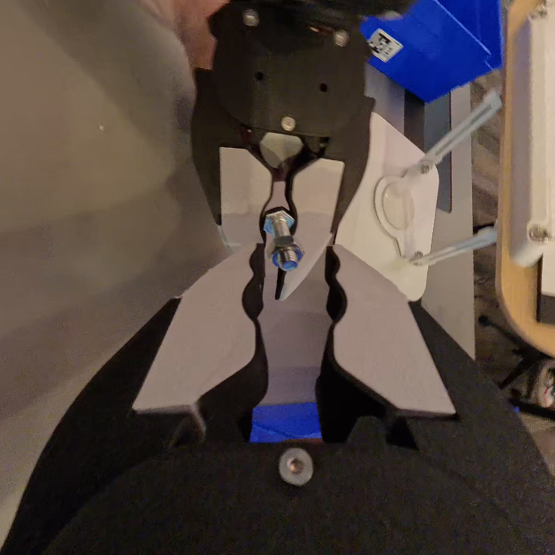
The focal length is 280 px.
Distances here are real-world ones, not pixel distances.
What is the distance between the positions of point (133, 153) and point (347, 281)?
220 mm

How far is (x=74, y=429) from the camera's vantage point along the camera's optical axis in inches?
2.38

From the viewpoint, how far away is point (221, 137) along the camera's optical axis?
0.457 ft

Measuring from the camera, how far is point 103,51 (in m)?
0.230

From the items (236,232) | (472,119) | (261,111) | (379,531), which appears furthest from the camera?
(472,119)

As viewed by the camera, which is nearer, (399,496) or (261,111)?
(399,496)

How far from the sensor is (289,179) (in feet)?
0.499

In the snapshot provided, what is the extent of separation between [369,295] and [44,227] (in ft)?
0.741

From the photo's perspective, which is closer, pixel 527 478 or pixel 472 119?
pixel 527 478

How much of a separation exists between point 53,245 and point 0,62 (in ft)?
0.422

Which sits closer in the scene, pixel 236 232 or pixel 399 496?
pixel 399 496

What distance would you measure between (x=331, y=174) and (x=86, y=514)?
152 millimetres

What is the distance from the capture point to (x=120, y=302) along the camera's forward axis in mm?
223

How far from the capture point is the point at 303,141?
0.483ft

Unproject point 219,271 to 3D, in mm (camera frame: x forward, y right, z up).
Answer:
(106, -21, 3)

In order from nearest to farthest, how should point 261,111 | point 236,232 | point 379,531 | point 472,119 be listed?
point 379,531 < point 261,111 < point 236,232 < point 472,119

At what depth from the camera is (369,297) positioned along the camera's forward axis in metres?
0.092

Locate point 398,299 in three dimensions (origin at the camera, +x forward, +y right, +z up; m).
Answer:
(0.091, 0.041, -0.007)

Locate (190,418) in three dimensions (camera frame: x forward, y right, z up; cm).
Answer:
(6.3, -1.8, -3.0)

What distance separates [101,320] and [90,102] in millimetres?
167

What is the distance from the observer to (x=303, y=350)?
0.293 m

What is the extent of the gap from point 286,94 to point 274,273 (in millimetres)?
174

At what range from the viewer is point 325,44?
124mm
